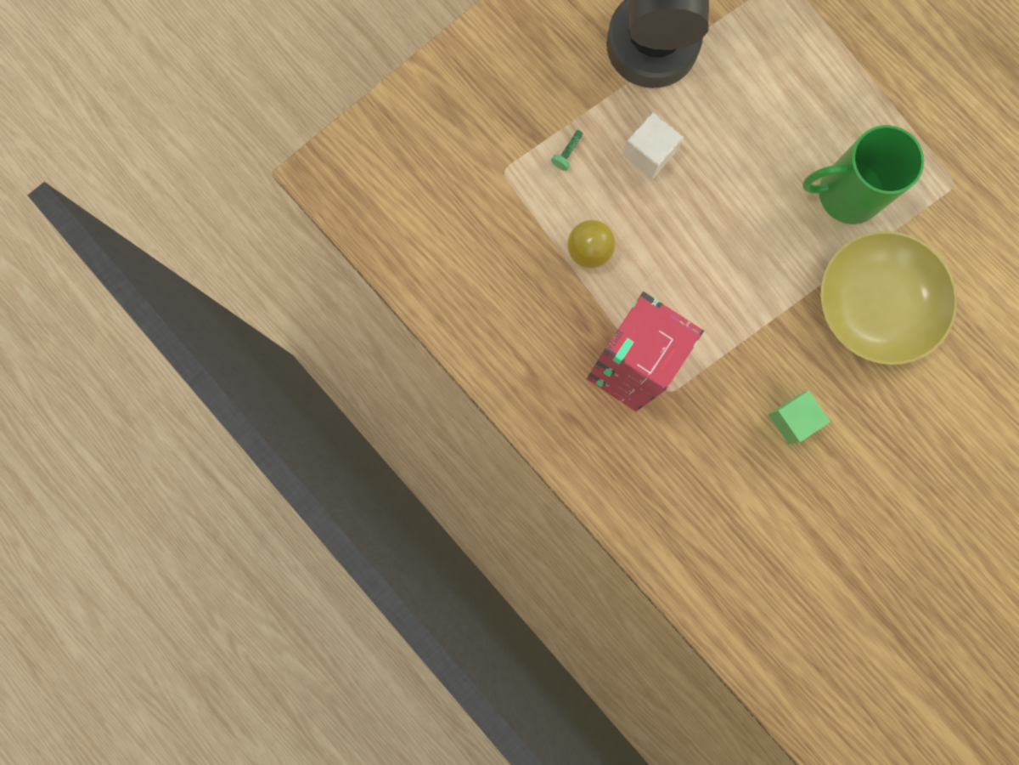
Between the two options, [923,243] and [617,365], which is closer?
[617,365]

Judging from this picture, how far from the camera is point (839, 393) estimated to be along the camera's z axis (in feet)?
3.501

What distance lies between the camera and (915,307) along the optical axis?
107.7 centimetres

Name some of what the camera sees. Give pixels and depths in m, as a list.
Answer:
- cube [652,145]: 1.058 m
- ball [591,244]: 1.033 m

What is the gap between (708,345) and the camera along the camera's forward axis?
107.4 centimetres

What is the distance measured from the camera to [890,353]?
105.8cm

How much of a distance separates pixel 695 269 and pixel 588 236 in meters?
0.147

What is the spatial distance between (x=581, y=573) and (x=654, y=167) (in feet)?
3.001

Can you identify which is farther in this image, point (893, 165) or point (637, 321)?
point (893, 165)

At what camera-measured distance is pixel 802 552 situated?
1042 mm

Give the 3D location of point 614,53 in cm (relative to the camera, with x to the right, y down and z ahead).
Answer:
(12.7, -39.7, 109.0)

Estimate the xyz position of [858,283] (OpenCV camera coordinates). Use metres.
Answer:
(0.417, -0.118, 1.080)

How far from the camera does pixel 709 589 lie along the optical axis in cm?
103.6

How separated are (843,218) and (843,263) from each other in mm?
56

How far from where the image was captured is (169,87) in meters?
1.868

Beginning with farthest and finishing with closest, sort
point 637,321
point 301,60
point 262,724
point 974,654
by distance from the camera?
point 301,60 > point 262,724 > point 974,654 > point 637,321

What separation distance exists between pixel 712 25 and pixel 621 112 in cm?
16.2

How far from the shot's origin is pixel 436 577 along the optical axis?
3.605 feet
